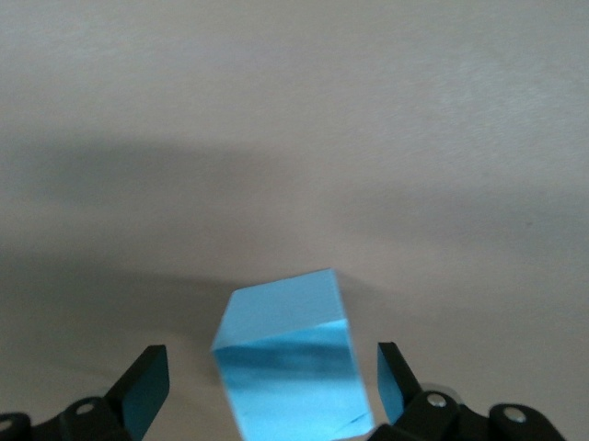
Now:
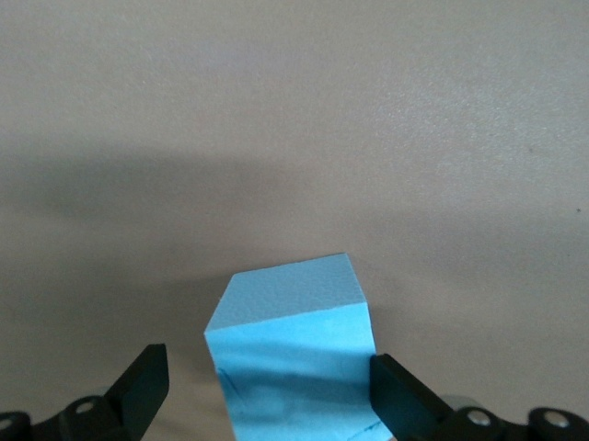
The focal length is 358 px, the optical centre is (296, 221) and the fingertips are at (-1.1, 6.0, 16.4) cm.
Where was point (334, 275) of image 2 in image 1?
[320, 292]
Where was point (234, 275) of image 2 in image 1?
[234, 291]
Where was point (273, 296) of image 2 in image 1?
[269, 313]
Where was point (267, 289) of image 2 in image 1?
[263, 306]
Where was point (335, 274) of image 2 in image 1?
[320, 291]
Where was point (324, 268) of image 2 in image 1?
[311, 285]
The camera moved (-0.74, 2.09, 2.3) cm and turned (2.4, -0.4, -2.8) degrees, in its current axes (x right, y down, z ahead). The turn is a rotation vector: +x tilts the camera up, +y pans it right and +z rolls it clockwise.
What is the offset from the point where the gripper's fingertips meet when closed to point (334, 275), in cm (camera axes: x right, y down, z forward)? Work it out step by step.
In image 1: (320, 292)
Lens distortion: small
Without the rotation = (320, 292) rotated by (-2.4, 0.4, 2.8) degrees = (319, 309)
Parallax in y = 309 − 275 = 34 px
Pixels from centre = 309 − 221 = 88 px
Depth = (focal length × move down − pixels from centre × move ahead) ÷ parallax = (358 × 2.09 − 88 × 2.3) ÷ 34 = (748.22 − 202.4) ÷ 34 = 545.82 ÷ 34 = 16.1 cm
Right of the camera = (x − centre x) × depth ÷ focal length = (334 − 296) × 16.1 ÷ 358 = 1.7 cm
Down from the camera = (y − centre y) × depth ÷ focal length = (275 − 221) × 16.1 ÷ 358 = 2.4 cm
Offset = (right, down, depth) − fingertips = (1.7, 2.4, 16.1) − (-1.1, 6.0, 16.4) = (2.8, -3.6, -0.3) cm
If I closed now, would that point be between the fingertips? no
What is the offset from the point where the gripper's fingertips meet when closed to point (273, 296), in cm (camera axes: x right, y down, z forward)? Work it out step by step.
In image 1: (269, 313)
Lens distortion: small
Without the rotation = (269, 313) rotated by (-2.4, 0.4, 2.8) degrees = (266, 328)
Parallax in y = 328 − 296 = 32 px
Pixels from centre = 328 − 221 = 107 px
Depth = (focal length × move down − pixels from centre × move ahead) ÷ parallax = (358 × 2.09 − 107 × 2.3) ÷ 32 = (748.22 − 246.1) ÷ 32 = 502.12 ÷ 32 = 15.7 cm
Right of the camera = (x − centre x) × depth ÷ focal length = (273 − 296) × 15.7 ÷ 358 = -1.0 cm
Down from the camera = (y − centre y) × depth ÷ focal length = (296 − 221) × 15.7 ÷ 358 = 3.3 cm
Offset = (right, down, depth) − fingertips = (-1.0, 3.3, 15.7) − (-1.1, 6.0, 16.4) = (0.1, -2.7, -0.7) cm
If I closed now, would that point be between the fingertips? no
